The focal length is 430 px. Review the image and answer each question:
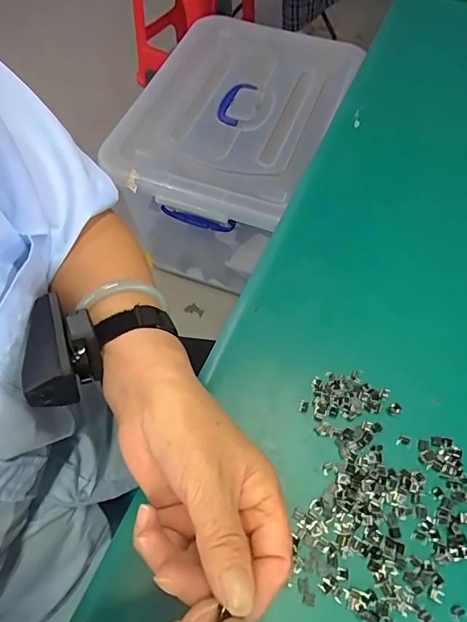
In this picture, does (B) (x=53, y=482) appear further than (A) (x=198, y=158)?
No

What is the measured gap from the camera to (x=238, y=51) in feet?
3.650

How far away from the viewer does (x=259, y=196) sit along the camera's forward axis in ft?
2.864

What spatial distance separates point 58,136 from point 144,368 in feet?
0.568

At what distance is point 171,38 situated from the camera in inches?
72.02

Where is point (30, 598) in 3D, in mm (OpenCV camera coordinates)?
(-168, 239, 361)

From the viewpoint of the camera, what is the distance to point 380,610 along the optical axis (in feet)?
0.826

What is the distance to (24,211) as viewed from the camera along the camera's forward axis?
267mm

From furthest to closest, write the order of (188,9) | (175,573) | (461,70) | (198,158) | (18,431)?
(188,9), (198,158), (461,70), (18,431), (175,573)

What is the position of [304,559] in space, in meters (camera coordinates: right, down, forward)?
(0.043, 0.152, 0.265)

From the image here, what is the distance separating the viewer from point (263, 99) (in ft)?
3.408

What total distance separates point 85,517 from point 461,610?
11.73 inches

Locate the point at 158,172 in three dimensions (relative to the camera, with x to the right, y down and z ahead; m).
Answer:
(-0.160, -0.297, 0.930)

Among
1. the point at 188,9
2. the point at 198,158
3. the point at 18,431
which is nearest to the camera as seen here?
the point at 18,431

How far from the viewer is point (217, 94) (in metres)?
1.045

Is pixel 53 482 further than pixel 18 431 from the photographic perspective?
Yes

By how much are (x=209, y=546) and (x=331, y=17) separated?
7.025 feet

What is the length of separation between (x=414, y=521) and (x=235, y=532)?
139 mm

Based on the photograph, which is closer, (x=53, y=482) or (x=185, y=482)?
(x=185, y=482)

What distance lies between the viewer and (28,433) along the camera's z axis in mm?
258

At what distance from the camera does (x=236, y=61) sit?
110.7 centimetres

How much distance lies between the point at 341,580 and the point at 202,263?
0.976 metres

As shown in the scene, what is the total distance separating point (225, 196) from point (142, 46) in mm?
1062
